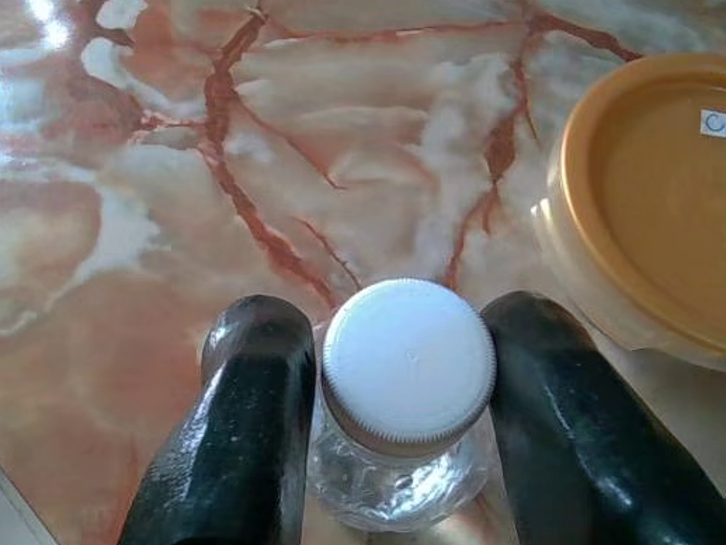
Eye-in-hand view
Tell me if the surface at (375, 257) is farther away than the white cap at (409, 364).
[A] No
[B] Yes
[B]
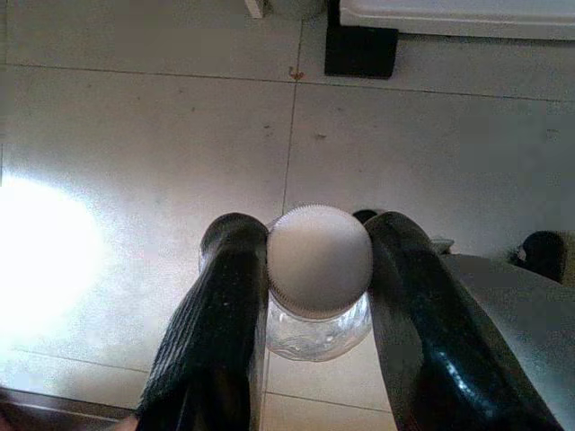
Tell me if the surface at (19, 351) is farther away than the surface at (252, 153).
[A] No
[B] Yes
[B]
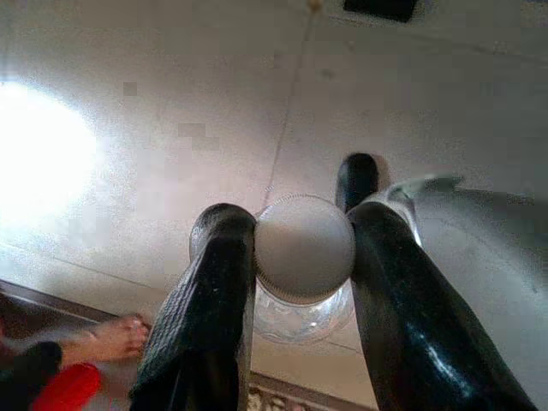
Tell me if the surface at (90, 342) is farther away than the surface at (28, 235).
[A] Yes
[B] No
[B]
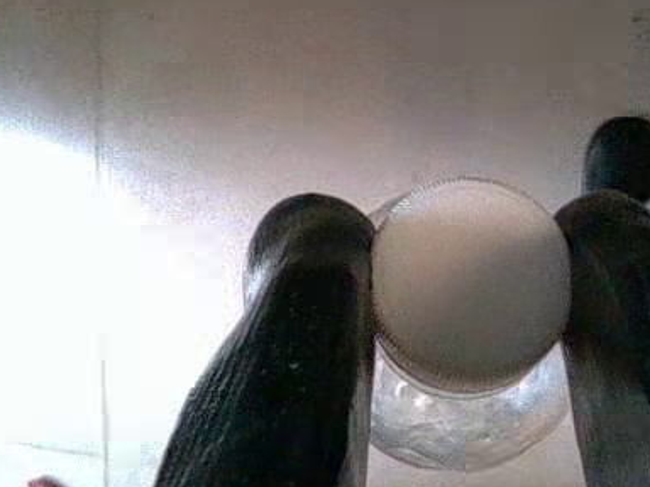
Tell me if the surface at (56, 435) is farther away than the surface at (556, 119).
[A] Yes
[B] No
[A]
